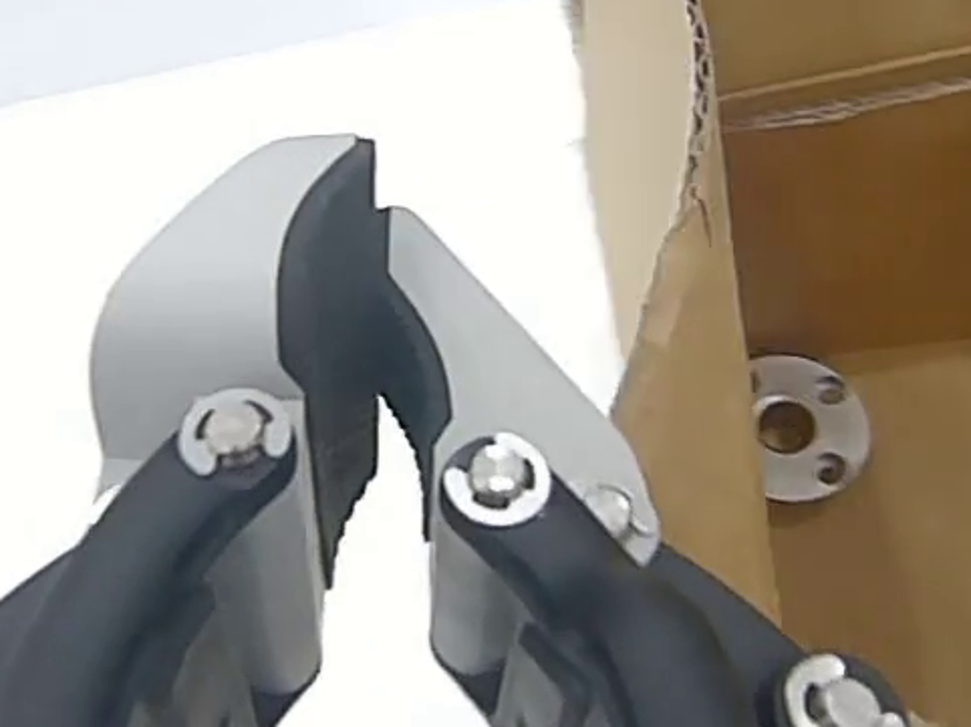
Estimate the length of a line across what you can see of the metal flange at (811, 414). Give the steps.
Actual size ≈ 5.2 cm
Endpoints: (806, 357), (820, 500)
Size in pixels = √((820 − 806)² + (500 − 357)²) = 144 px
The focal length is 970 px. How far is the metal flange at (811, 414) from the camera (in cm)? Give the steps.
Depth = focal length × actual size / size in pixels = 970 × 5.2 / 144 = 35.0 cm
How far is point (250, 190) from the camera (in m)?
0.109
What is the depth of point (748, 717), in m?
0.069
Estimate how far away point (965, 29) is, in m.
0.249
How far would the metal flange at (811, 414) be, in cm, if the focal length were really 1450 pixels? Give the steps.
Depth = focal length × actual size / size in pixels = 1450 × 5.2 / 144 = 52.4 cm
